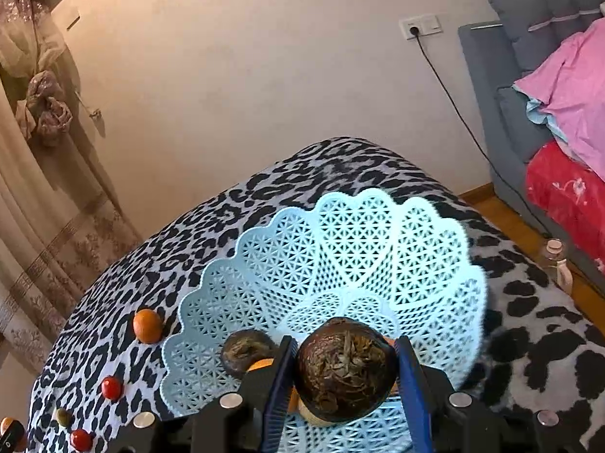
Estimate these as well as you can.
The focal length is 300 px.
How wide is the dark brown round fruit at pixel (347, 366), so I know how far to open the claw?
about 1.5 in
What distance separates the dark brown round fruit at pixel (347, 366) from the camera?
about 3.9 in
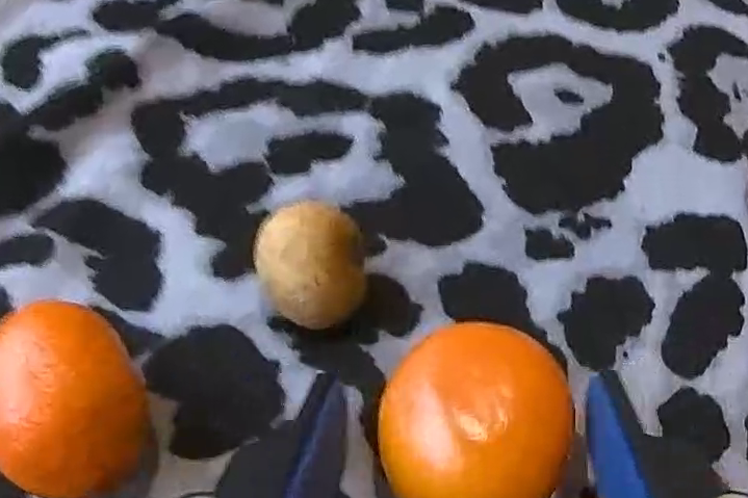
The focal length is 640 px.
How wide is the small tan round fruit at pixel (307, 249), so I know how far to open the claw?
about 0.9 in
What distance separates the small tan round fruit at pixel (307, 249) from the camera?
about 5.2 in
